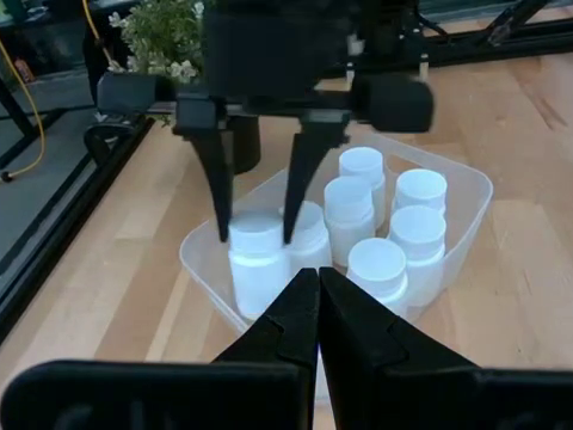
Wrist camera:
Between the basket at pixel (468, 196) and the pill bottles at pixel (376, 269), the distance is 107 mm.
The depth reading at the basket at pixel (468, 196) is 293 mm.
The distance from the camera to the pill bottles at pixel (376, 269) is 240 mm.
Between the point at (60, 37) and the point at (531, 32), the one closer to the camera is the point at (531, 32).
